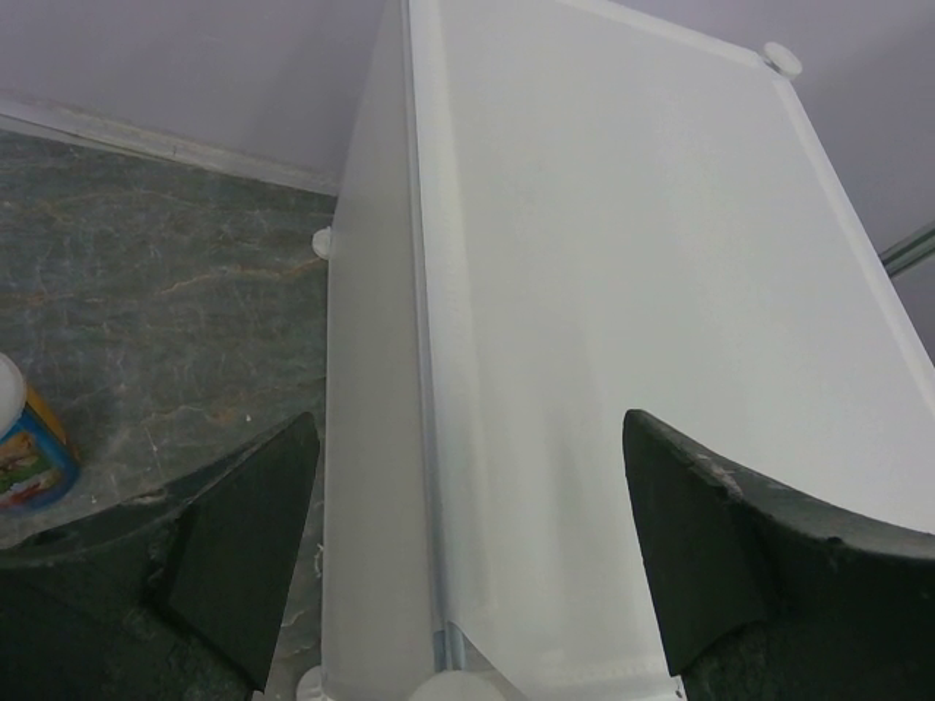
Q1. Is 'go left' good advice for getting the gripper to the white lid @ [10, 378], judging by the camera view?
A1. Yes.

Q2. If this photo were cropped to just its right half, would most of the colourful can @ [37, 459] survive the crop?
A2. No.

